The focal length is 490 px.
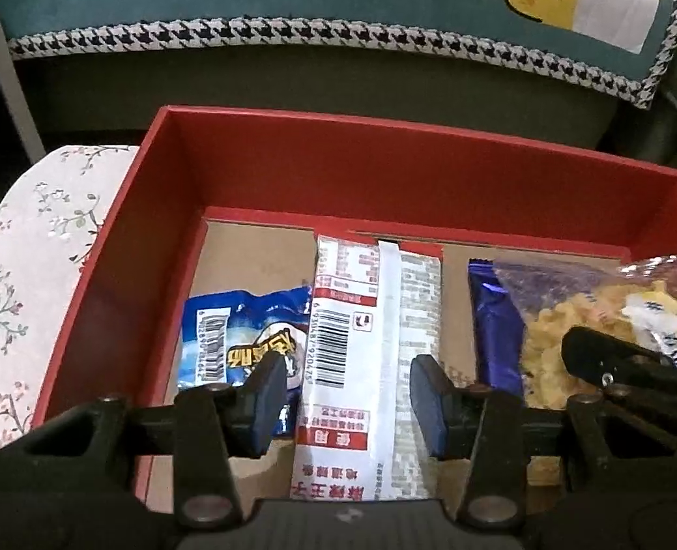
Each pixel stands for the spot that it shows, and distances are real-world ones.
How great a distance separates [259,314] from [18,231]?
0.170m

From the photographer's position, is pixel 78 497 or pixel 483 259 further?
pixel 483 259

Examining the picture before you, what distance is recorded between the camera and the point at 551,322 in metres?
0.190

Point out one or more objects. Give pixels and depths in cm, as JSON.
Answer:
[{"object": "red box", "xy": [136, 217], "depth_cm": 18.7}, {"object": "purple wrapper", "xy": [494, 326], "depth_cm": 21.7}, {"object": "blue packet", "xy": [241, 333], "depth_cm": 20.4}, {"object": "white-and-red packet", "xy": [352, 353], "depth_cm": 19.2}]

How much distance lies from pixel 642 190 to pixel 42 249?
33.9 cm

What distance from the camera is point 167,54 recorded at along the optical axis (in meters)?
0.385

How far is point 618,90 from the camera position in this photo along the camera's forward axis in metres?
0.421

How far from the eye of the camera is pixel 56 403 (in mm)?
132

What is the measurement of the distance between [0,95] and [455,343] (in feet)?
1.561

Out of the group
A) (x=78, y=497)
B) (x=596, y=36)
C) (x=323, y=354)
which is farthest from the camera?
(x=596, y=36)

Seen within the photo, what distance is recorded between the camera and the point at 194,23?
1.169 feet

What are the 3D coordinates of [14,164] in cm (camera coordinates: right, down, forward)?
(-35.6, -11.6, 43.6)

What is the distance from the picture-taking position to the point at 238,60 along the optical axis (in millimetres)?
404

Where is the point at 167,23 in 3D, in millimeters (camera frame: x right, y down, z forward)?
(-146, -211, 353)

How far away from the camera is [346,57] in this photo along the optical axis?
0.411 meters

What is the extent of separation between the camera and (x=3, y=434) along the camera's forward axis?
181mm

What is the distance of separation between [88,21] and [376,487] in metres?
0.426

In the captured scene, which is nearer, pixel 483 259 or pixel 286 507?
pixel 286 507
